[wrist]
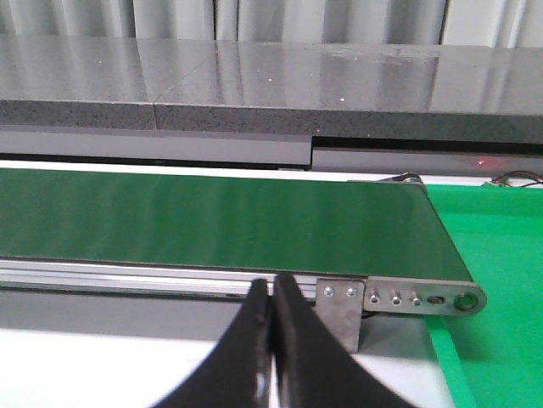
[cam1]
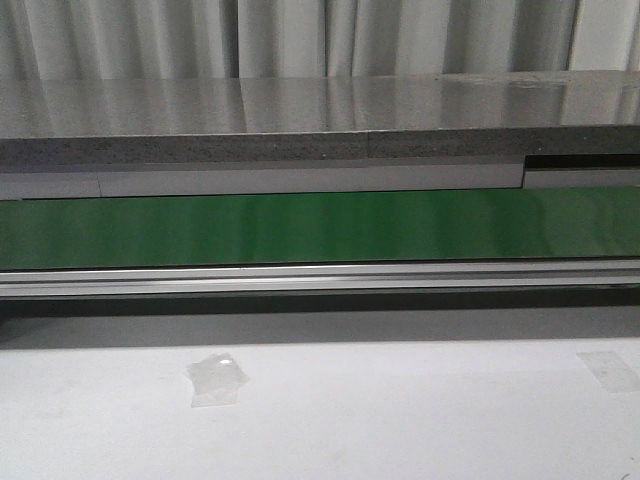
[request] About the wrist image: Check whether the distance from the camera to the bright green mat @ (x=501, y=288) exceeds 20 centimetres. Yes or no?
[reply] Yes
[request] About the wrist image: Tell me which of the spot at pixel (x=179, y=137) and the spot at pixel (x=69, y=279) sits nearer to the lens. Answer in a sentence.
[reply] Of the spot at pixel (x=179, y=137) and the spot at pixel (x=69, y=279), nearest the camera position is the spot at pixel (x=69, y=279).
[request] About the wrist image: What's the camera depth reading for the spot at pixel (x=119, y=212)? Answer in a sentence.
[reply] The picture puts the spot at pixel (x=119, y=212) at a depth of 36.6 centimetres.
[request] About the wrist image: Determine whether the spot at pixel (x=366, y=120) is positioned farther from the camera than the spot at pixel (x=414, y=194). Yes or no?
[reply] Yes
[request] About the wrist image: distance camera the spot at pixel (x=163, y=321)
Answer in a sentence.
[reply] In camera coordinates, the spot at pixel (x=163, y=321) has a depth of 34.6 centimetres.
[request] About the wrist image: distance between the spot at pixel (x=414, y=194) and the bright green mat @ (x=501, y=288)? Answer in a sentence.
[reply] The estimated distance from the bright green mat @ (x=501, y=288) to the spot at pixel (x=414, y=194) is 11.1 centimetres.
